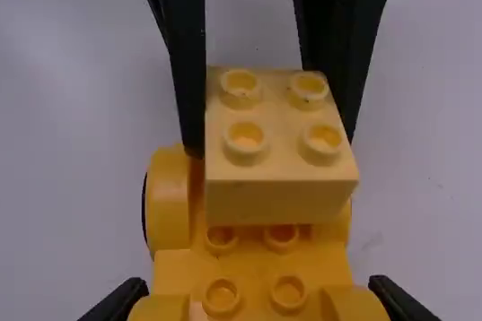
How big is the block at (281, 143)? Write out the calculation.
Real span ≈ 3.9 cm
Edge pixels: (281, 71), (281, 223)
Span in pixels = 223 - 71 = 152 px
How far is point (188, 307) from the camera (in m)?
0.080
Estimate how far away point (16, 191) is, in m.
0.129
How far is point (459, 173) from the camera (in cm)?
14.4
